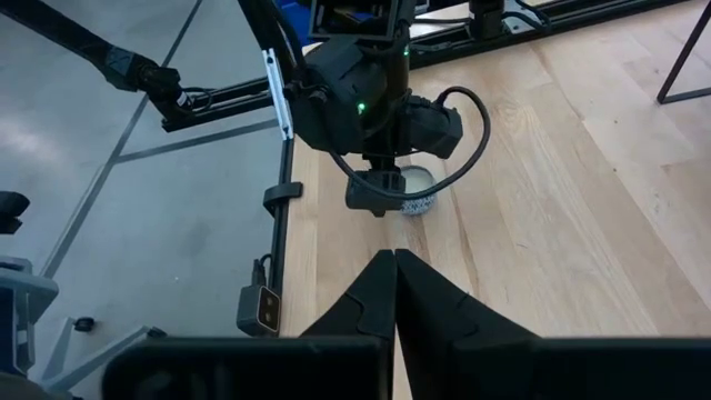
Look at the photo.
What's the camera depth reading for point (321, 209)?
About 19.8 inches from the camera.

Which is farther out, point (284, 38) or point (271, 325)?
Point (284, 38) lies farther out.

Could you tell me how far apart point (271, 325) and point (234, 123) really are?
That's roughly 78.3 inches.

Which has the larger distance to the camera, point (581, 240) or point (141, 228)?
Point (141, 228) is more distant.

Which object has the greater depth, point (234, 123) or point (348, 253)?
Point (234, 123) is further away.

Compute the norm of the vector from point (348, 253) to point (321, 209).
I'd say 3.4 inches.

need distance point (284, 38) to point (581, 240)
Around 20.8 inches, point to point.

